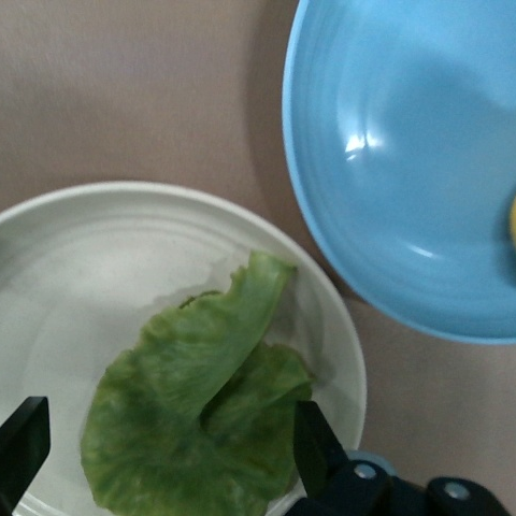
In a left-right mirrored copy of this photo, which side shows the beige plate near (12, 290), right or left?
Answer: right
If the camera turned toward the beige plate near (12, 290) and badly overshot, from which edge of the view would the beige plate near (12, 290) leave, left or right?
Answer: right
